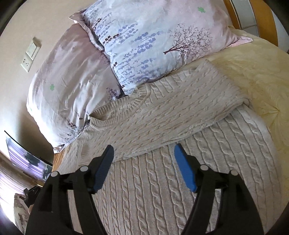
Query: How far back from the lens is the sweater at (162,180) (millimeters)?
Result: I'd estimate 137 millimeters.
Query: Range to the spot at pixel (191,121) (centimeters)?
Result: 16.7 centimeters or so.
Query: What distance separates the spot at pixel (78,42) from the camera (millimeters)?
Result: It's 254 millimeters away.
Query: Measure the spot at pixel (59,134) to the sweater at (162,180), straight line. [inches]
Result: Roughly 17.8 inches in a straight line.
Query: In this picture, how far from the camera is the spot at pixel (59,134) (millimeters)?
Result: 368 millimeters from the camera.
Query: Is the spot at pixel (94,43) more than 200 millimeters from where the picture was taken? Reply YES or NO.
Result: YES.
